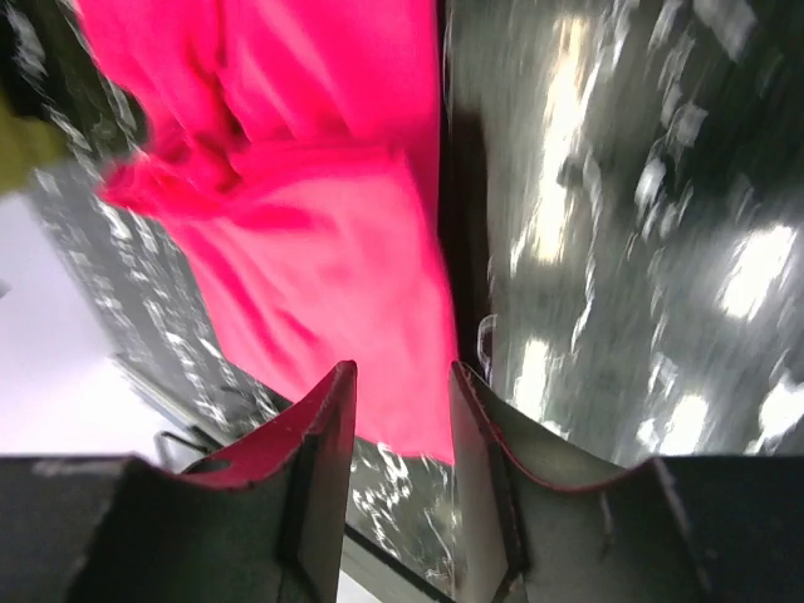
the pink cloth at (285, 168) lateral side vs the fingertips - Left
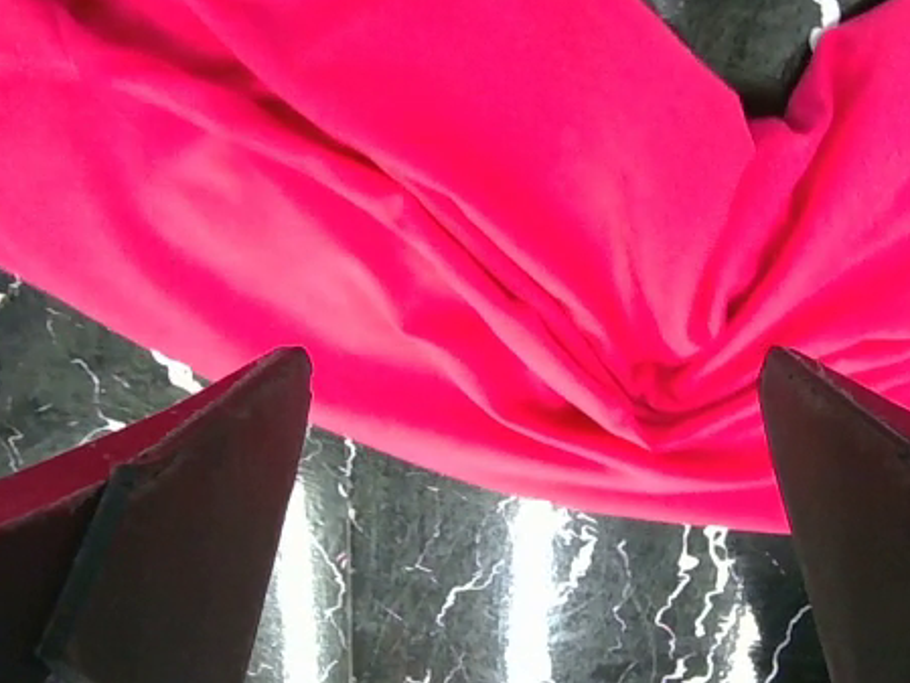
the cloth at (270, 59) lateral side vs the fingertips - Left
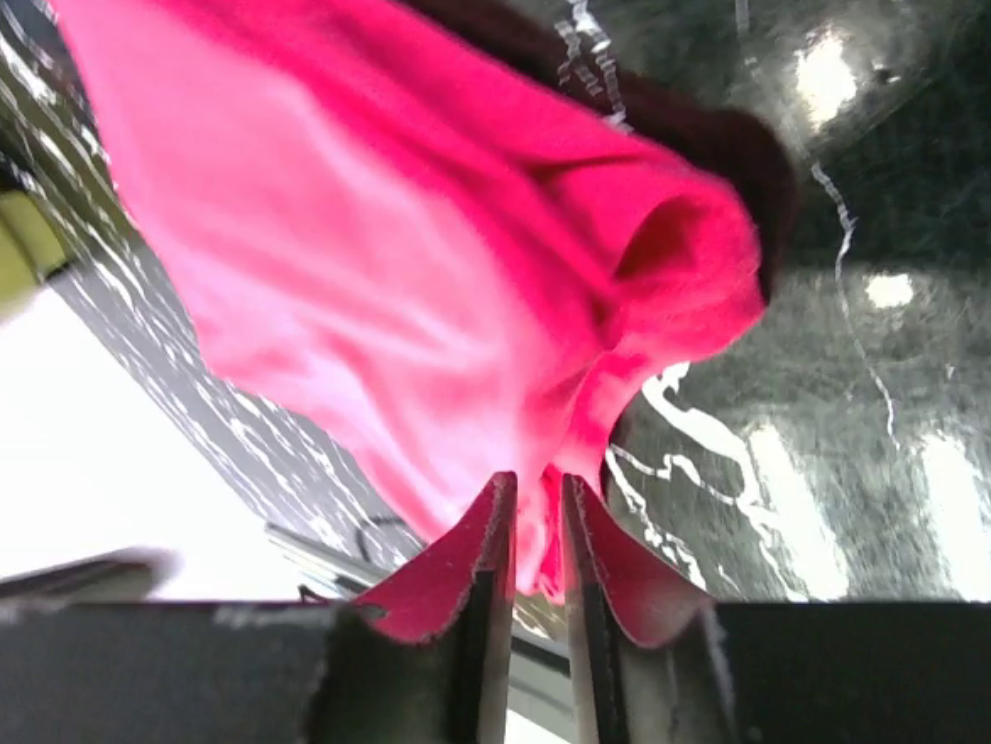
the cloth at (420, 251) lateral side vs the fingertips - Left
